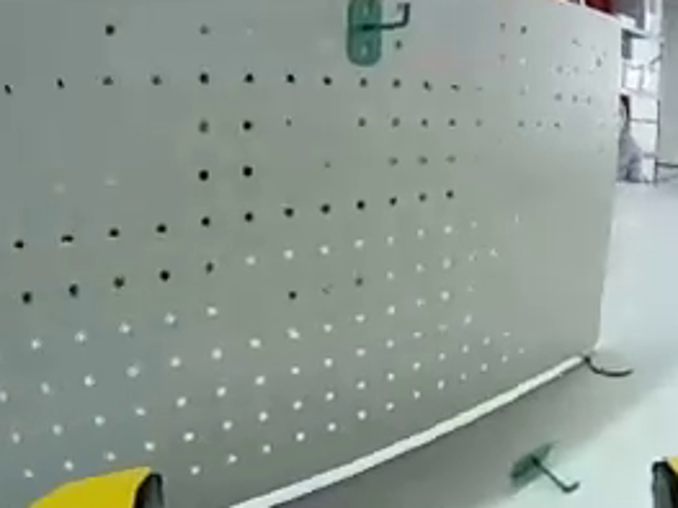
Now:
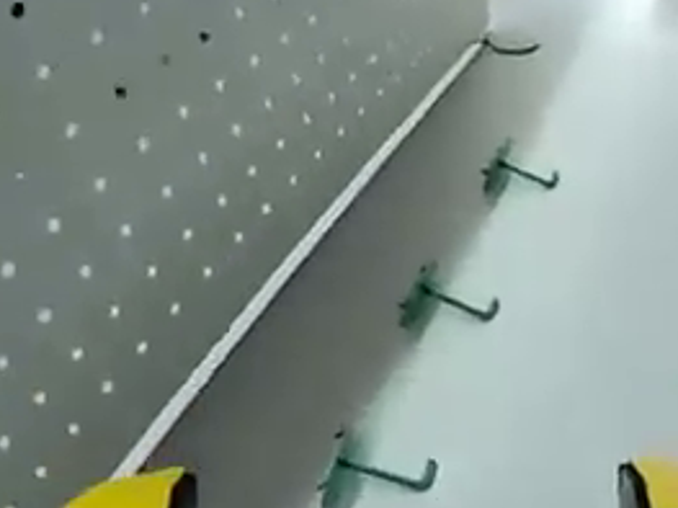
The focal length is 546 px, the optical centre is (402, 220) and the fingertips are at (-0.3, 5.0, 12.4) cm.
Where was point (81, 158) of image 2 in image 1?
[212, 330]
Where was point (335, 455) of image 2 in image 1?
out of view
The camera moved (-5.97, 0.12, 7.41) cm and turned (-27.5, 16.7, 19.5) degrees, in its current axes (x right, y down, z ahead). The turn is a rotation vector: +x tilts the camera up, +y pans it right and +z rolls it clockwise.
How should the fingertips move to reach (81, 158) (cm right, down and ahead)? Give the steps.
Match in image 1: (212, 330)
Lens distortion: too large to triangulate
Depth ≈ 18.3 cm
Right of the camera ≈ -12.4 cm
Down from the camera ≈ -2.4 cm
Offset = (right, down, depth) − fingertips = (-12.4, -2.4, 18.3) − (-0.3, 5.0, 12.4) = (-12.1, -7.4, 5.9) cm
Between the fingers? no
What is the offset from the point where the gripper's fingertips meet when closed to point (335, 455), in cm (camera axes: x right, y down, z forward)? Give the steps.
Match in image 1: out of view, so can't triangulate
Depth ≈ 21.6 cm
Right of the camera ≈ -2.9 cm
Down from the camera ≈ 10.0 cm
Offset = (right, down, depth) − fingertips = (-2.9, 10.0, 21.6) − (-0.3, 5.0, 12.4) = (-2.6, 5.0, 9.2) cm
Between the fingers? no
